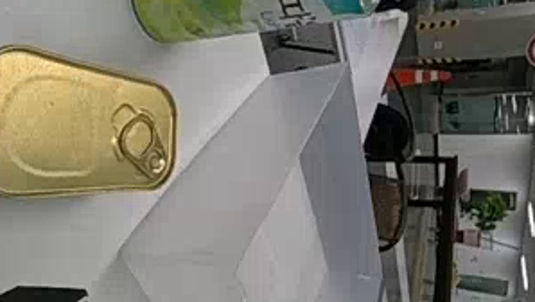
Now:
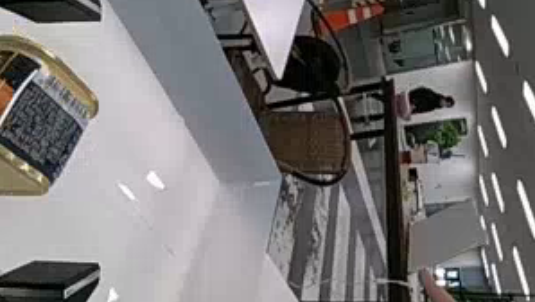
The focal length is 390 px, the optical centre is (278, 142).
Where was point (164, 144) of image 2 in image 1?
[301, 236]
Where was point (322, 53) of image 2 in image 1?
[394, 121]
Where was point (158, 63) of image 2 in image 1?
[310, 172]
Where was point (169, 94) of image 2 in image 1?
[310, 194]
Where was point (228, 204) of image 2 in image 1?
[334, 289]
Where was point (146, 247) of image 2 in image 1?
out of view
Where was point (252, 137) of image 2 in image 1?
[369, 241]
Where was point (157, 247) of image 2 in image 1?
out of view
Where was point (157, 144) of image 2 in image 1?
[297, 237]
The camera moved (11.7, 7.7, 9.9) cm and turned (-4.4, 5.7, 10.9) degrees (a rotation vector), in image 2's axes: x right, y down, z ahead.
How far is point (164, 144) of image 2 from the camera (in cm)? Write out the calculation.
In image 1: (301, 236)
Lens distortion: small
Corrected for the turn = (301, 236) rotated by (4.4, -5.7, -10.9) degrees = (277, 202)
Disparity in x = 277 - 164 = 113 px
Pixels from centre = 277 - 278 = -1 px
Depth = (focal length * move right - pixels from centre * move ahead) / disparity = (390 * 11.7 - (-1) * 9.9) / 113 = (4563 - (-9.9)) / 113 = 4572.9 / 113 = 40.5 cm
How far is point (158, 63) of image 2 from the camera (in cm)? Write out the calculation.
In image 1: (310, 172)
Lens distortion: small
Corrected for the turn = (310, 172) rotated by (4.4, -5.7, -10.9) degrees = (274, 139)
Disparity in x = 274 - 158 = 116 px
Pixels from centre = 274 - 278 = -4 px
Depth = (focal length * move right - pixels from centre * move ahead) / disparity = (390 * 11.7 - (-4) * 9.9) / 116 = (4563 - (-39.6)) / 116 = 4602.6 / 116 = 39.7 cm
